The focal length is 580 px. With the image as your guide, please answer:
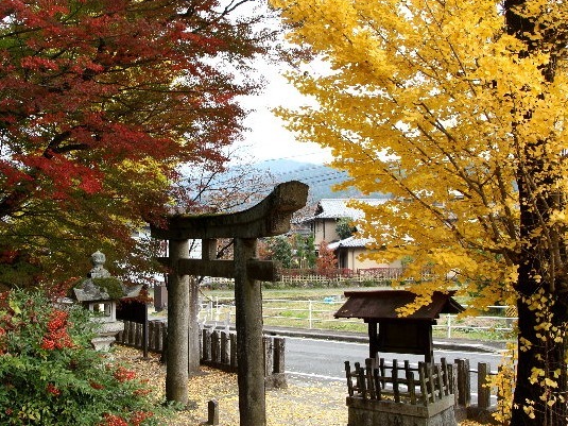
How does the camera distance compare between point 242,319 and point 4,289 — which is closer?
point 4,289

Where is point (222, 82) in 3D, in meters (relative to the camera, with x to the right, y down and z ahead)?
(-0.77, -1.62, 7.28)

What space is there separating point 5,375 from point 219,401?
7.43 m

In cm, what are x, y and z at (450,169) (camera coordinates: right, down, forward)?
(145, -38, 521)

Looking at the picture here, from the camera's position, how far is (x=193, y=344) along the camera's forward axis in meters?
13.2

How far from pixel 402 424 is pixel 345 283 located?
107ft

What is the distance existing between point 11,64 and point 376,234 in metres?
4.01

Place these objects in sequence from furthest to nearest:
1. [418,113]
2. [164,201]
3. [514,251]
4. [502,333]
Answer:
[502,333] → [164,201] → [514,251] → [418,113]

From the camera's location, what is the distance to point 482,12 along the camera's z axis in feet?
15.5

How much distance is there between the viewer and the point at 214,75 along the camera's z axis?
23.7 feet

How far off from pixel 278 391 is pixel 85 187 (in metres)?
7.28

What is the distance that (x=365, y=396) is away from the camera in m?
7.37

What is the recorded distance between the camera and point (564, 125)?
15.4 feet

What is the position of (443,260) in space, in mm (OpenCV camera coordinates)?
(1323, 400, 4939)

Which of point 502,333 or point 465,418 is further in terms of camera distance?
point 502,333

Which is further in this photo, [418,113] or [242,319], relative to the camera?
[242,319]

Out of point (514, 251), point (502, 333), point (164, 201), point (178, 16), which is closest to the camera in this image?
point (514, 251)

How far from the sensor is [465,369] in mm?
9085

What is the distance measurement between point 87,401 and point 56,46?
11.6 feet

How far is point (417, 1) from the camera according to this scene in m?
5.04

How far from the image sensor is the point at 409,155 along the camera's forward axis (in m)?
5.30

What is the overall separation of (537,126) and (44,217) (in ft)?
17.3

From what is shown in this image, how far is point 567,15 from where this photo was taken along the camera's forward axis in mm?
5422
